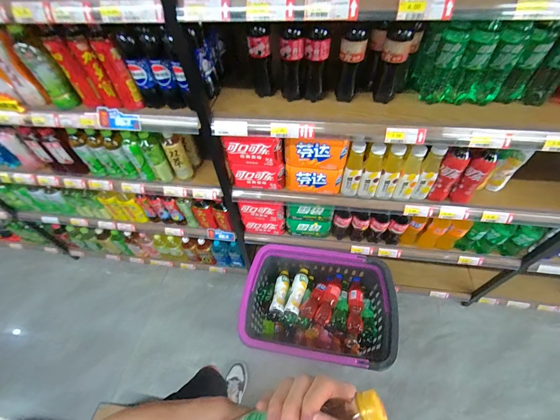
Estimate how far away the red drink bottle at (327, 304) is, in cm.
118.5
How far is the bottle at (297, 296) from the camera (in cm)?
121.0
